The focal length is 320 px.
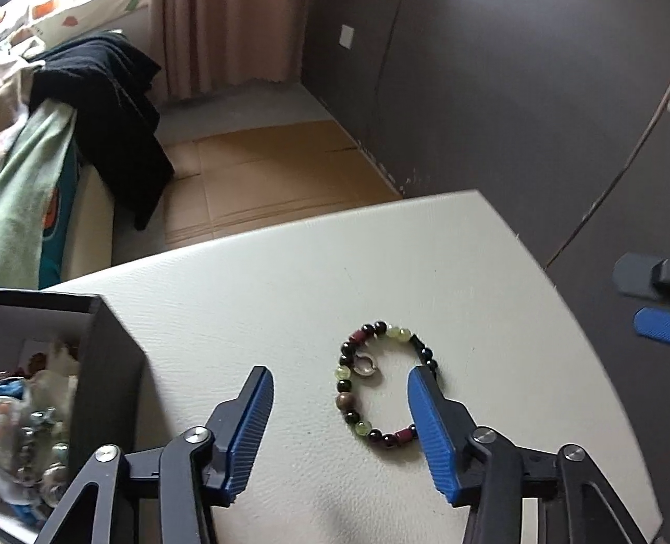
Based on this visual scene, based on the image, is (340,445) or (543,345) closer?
(340,445)

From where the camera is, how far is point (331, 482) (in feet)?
0.41

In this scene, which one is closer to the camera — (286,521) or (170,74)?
(286,521)

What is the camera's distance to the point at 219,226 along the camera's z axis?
2.590 ft

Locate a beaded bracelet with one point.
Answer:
(382, 387)

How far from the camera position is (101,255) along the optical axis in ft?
1.63

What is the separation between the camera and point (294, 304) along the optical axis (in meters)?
0.18

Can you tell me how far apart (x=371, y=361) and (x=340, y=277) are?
56 millimetres

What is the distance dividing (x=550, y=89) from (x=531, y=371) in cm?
54.2

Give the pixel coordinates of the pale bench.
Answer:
(283, 282)

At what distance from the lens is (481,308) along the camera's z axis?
0.19 meters

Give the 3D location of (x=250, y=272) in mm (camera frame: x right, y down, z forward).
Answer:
(-50, 0, 188)

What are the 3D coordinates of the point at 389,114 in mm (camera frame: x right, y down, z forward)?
(165, -483, 885)

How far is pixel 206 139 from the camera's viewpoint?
1.03 meters

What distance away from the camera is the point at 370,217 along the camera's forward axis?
227 millimetres

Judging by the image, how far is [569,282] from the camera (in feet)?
1.62

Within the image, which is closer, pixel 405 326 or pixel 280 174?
pixel 405 326

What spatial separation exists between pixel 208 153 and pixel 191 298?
0.97 metres

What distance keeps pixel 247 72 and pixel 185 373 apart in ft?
4.85
